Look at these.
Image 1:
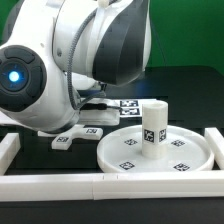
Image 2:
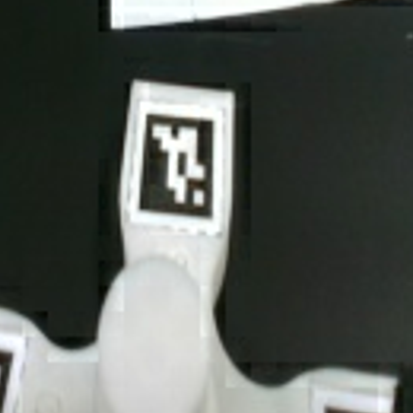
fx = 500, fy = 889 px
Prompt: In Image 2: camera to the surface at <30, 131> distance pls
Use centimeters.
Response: 15.7 cm

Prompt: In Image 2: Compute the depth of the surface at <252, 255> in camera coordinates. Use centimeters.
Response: 14.4 cm

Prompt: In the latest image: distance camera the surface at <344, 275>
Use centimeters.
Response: 14.3 cm

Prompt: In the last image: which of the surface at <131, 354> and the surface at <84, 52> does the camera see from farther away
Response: the surface at <84, 52>

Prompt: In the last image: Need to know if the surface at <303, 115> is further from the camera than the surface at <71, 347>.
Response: yep

